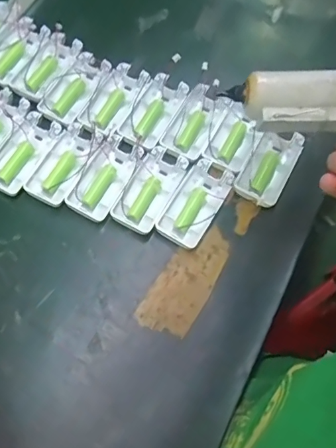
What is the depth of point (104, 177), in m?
0.463
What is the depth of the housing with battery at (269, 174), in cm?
47.5
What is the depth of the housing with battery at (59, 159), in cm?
47.7
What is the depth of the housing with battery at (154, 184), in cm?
46.9
